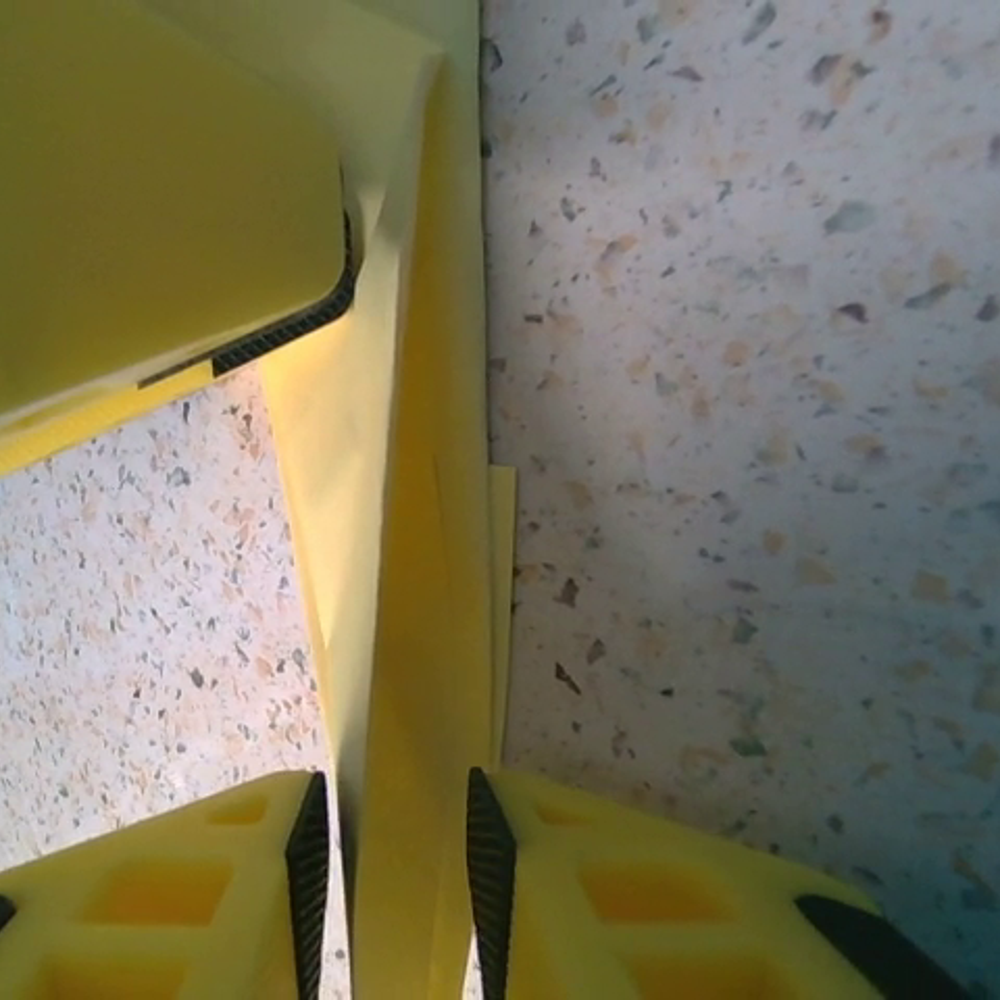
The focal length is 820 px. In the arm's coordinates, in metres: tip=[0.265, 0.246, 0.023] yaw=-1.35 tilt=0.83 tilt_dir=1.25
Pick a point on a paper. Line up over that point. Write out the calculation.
Paper: pixel (426, 563)
Going straight down, the gripper lands at: (437, 792)
Offset right in the picture ≈ -0.002 m
Offset up in the picture ≈ 0.027 m
Picture right, in the arm's axes = (cos(yaw), sin(yaw)) = (cos(-1.35), sin(-1.35)) = (0.219, -0.976)
Picture up, in the arm's axes = (-sin(yaw), cos(yaw)) = (0.976, 0.219)
Move = offset right * picture right + offset up * picture up = -0.002 * (0.219, -0.976) + 0.027 * (0.976, 0.219) = (0.026, 0.008) m
Target = tip + move = (0.265, 0.246) + (0.026, 0.008) = (0.291, 0.254) m
Distance to move = sqrt(0.026^2 + 0.008^2) = 0.027 m
Lined up to begin with (within 0.02 m)? 0.027 >= 0.02, so no
